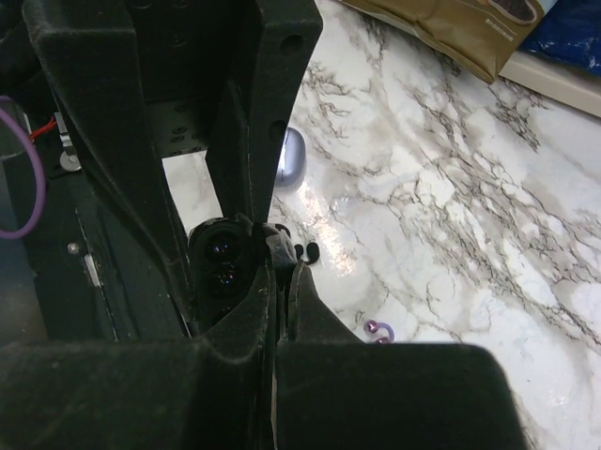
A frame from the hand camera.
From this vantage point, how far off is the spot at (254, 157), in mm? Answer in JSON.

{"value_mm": 140}

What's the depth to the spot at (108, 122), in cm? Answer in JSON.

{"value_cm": 10.3}

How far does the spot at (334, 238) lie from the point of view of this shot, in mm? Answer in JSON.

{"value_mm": 375}

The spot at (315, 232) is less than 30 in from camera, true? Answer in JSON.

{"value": true}

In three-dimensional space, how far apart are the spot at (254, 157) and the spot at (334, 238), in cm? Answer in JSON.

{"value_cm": 24.3}

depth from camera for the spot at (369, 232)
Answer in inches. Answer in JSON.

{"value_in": 14.8}

